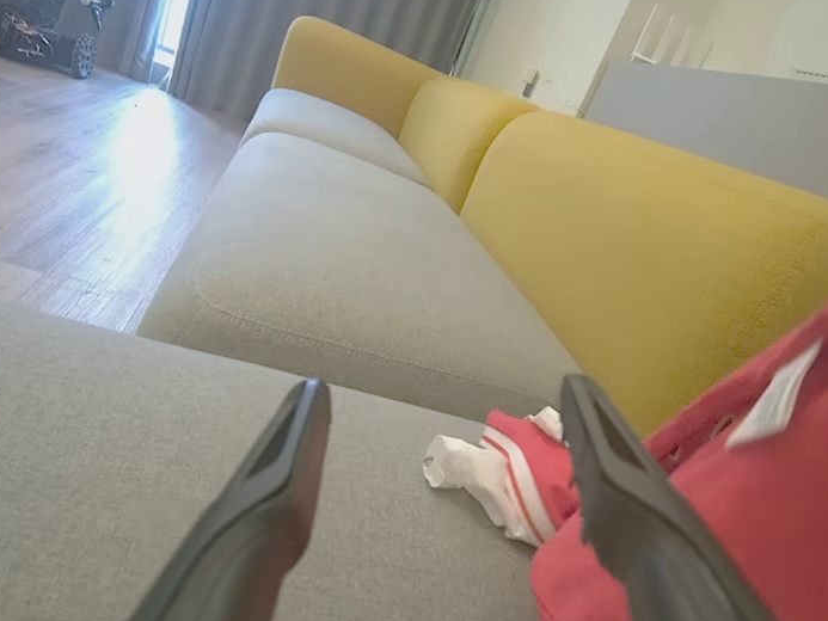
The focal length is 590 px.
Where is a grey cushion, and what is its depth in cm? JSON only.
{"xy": [337, 284], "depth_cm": 68.2}
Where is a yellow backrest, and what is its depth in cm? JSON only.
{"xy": [676, 257], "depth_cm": 78.5}
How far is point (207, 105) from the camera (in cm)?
334.9
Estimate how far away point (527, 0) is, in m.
2.59
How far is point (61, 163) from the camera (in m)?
1.68
